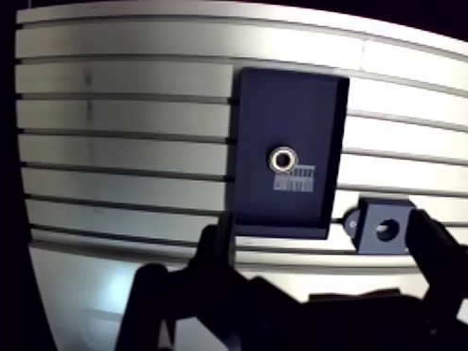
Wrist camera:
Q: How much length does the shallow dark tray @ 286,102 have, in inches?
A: 8.2 inches
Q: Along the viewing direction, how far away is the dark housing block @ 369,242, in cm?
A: 46.9 centimetres
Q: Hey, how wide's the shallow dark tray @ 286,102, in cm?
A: 14.0 centimetres
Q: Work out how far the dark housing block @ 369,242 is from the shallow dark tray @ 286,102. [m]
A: 0.219 metres
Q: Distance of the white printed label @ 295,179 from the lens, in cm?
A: 45.6 centimetres
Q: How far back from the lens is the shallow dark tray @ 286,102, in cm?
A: 42.5 centimetres
